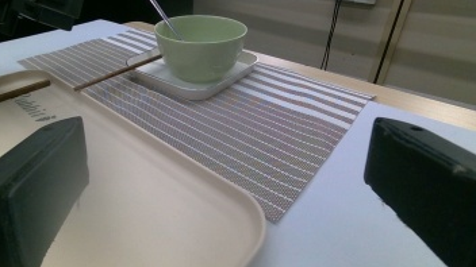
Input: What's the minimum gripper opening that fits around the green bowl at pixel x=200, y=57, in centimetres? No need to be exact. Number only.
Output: 10
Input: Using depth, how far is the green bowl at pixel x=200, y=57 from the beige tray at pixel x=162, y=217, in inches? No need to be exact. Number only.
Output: 8
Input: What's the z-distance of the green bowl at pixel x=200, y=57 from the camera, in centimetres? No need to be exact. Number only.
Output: 34
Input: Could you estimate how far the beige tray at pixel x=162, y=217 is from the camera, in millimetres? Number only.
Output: 205
